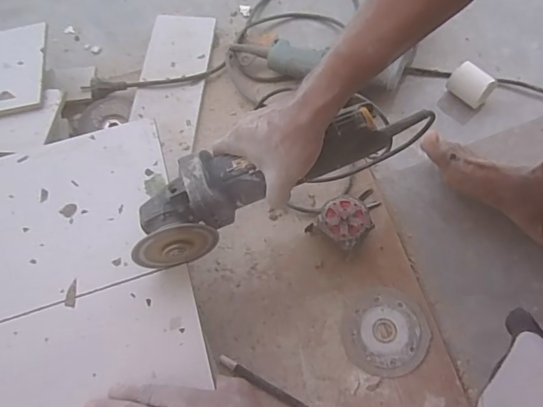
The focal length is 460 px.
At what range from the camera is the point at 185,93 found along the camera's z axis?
0.70m

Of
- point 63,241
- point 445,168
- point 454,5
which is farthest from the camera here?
point 445,168

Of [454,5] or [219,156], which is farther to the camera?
[219,156]

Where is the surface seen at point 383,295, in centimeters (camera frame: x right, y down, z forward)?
(14.0, 11.6, 57.0)

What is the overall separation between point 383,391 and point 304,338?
4.26 inches

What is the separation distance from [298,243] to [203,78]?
0.30 metres

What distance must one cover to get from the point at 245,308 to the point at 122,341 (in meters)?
0.16

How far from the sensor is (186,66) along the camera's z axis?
720 millimetres

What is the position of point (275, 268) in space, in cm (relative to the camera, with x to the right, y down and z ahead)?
(0.6, 8.5, 59.5)

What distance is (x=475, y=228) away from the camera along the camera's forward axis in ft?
2.00

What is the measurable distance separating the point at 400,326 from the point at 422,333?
0.03m

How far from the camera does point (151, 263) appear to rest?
47.6 cm

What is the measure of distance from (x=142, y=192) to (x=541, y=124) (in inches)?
22.32

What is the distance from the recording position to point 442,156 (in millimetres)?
580

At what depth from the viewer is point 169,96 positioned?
2.288 ft

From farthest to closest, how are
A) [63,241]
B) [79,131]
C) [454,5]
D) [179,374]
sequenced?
[79,131] → [63,241] → [179,374] → [454,5]

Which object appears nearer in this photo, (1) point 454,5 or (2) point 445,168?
(1) point 454,5

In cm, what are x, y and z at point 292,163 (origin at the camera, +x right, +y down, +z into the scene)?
(2.0, -3.7, 42.6)

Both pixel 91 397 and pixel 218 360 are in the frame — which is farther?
pixel 218 360

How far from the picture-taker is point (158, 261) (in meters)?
0.48

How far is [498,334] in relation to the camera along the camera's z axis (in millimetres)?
551

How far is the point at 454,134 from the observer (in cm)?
68.4

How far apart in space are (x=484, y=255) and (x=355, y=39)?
0.36 metres
